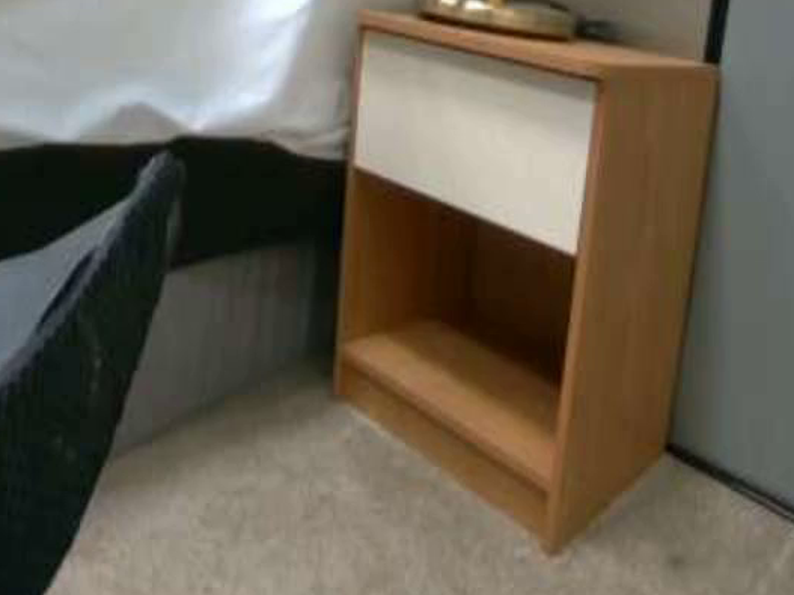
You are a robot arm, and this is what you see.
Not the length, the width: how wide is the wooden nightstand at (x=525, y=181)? About 46.7 centimetres across.
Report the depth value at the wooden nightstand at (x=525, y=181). 80.1 centimetres from the camera.
